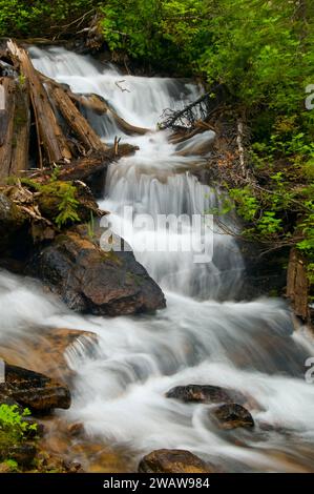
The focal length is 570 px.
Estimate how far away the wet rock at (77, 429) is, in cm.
462.9
